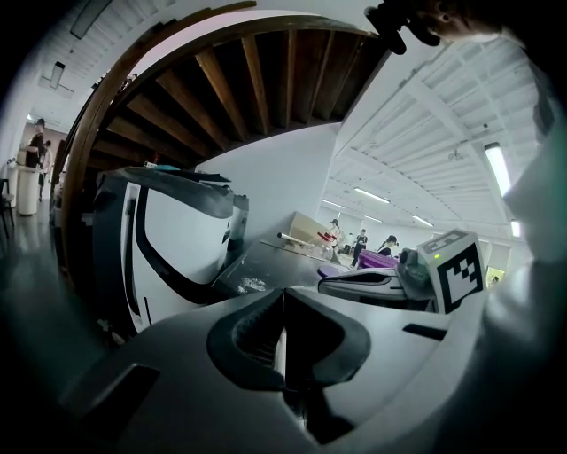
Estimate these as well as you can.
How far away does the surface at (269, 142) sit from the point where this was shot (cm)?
153.3 centimetres
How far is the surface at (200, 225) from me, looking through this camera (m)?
0.436 metres
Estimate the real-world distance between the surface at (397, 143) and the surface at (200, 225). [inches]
103.6 inches
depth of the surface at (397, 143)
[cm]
149.9 centimetres
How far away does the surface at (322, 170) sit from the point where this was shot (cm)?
165.6 centimetres
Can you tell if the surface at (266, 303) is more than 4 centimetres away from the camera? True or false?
true
